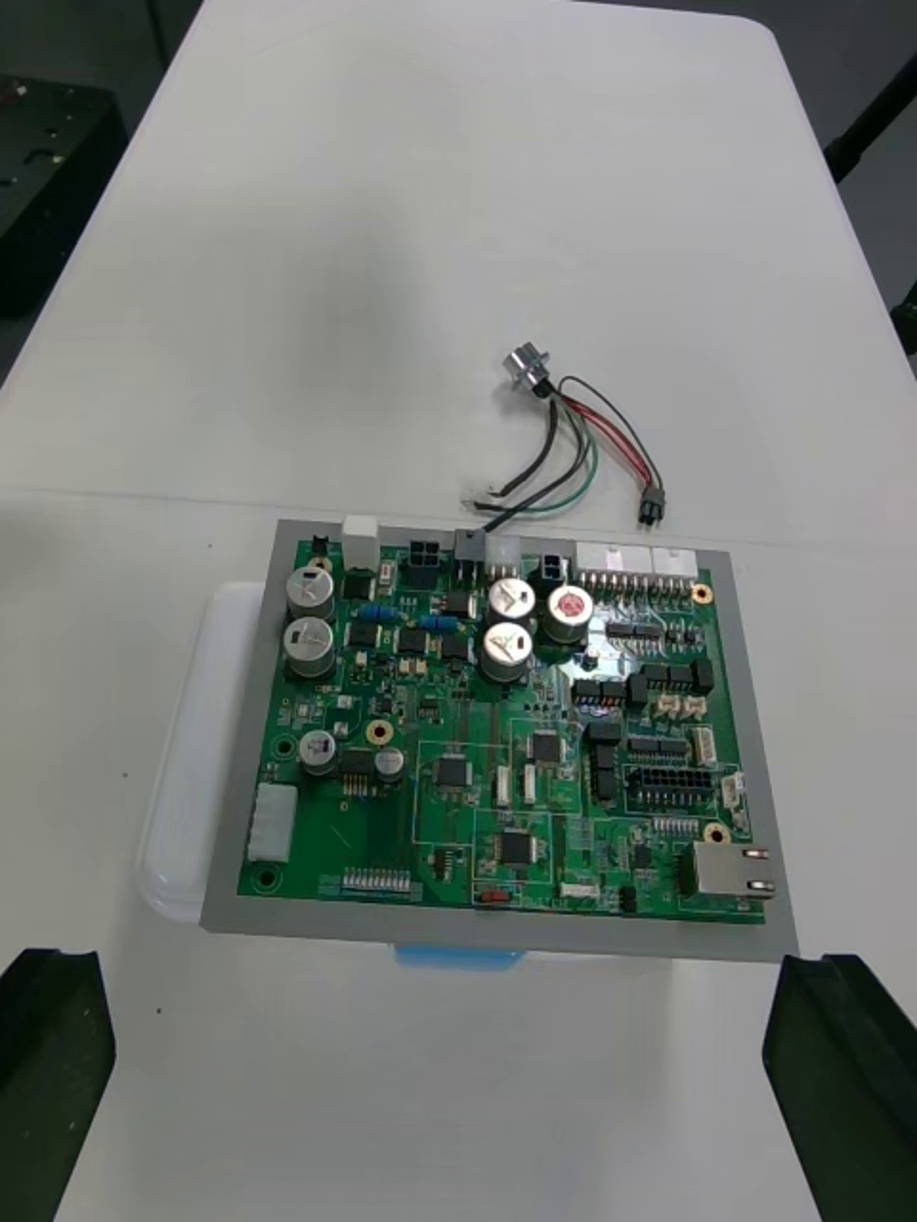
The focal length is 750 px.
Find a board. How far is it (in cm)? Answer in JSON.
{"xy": [562, 783], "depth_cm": 26.2}
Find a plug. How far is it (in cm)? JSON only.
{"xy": [654, 503], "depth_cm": 51.5}
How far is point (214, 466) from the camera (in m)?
0.514
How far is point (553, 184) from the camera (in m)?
0.741
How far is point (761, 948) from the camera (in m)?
0.239
